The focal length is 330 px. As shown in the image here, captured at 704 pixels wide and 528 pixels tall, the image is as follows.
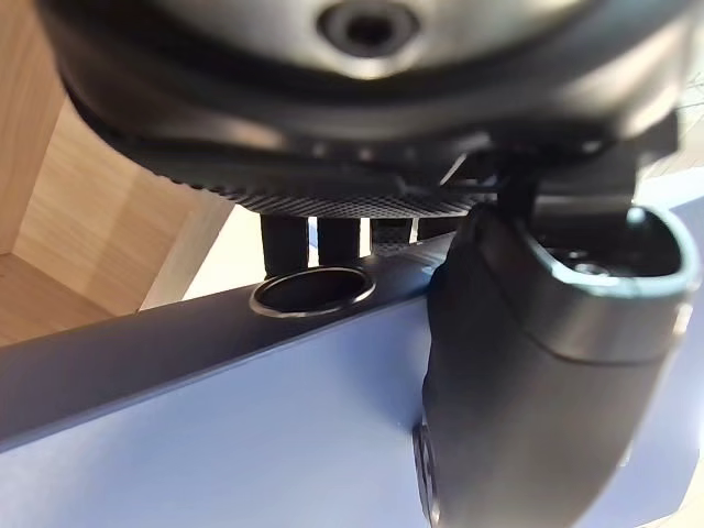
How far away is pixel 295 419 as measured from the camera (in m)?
0.073

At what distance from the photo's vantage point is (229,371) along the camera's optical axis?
0.066 meters

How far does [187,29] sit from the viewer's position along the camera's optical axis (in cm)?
3.9

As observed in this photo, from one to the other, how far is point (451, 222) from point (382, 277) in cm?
3.3

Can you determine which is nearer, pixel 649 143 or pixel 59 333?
pixel 649 143

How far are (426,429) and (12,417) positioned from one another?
0.286 ft

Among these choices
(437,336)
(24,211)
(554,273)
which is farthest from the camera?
(24,211)

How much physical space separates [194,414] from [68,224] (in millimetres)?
627

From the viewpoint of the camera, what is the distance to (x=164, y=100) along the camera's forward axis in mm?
46

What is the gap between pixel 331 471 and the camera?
0.080m

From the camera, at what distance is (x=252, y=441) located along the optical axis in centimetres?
7.2

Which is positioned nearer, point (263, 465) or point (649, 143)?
point (649, 143)

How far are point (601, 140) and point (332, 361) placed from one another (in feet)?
0.200

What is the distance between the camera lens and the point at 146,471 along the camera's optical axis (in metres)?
0.068

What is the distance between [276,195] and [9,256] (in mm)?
709

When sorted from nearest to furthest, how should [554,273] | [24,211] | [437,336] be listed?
[554,273], [437,336], [24,211]

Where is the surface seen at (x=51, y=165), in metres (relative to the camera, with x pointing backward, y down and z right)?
(-0.478, -0.170, -0.467)

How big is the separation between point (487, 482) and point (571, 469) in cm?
1.6

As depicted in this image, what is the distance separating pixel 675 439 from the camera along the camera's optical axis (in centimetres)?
14.0

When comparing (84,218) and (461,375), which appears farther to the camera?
(84,218)

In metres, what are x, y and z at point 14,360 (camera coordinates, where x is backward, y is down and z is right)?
(-0.076, 0.019, -0.084)

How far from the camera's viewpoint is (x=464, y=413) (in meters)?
0.061

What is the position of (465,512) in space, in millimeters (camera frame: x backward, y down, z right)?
(-73, 52, 23)
